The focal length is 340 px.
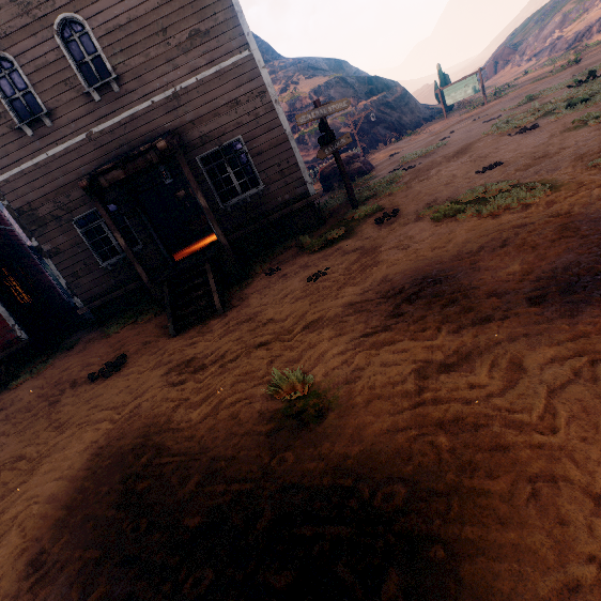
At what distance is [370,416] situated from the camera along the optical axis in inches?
115

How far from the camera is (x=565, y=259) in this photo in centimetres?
393

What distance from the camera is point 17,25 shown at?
320 inches

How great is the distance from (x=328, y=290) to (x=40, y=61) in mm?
9399

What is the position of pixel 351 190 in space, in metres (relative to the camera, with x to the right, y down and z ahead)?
(1.54, -3.34, 10.63)

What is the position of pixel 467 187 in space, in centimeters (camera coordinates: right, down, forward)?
(389, -262, 820)

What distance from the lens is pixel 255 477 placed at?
2845 mm

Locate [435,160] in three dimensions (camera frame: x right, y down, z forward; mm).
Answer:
(4748, -4899, 12383)

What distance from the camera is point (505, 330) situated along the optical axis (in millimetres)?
3232

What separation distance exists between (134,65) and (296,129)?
23.5 m

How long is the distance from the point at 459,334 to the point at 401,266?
2.24 meters

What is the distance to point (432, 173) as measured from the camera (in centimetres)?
1070

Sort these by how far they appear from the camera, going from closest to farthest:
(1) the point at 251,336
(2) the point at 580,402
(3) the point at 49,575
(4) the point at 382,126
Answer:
(2) the point at 580,402, (3) the point at 49,575, (1) the point at 251,336, (4) the point at 382,126

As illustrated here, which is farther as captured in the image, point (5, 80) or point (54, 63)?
point (5, 80)

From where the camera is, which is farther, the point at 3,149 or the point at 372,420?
the point at 3,149

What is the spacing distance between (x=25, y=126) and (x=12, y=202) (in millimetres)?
2061

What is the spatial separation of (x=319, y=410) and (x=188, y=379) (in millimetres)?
2620

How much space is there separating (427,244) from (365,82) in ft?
104

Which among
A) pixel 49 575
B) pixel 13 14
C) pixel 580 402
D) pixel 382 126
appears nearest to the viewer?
pixel 580 402

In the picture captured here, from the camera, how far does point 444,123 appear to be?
979 inches

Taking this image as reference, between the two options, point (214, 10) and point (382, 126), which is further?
point (382, 126)

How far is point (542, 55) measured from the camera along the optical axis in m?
38.3

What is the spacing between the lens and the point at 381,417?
287cm
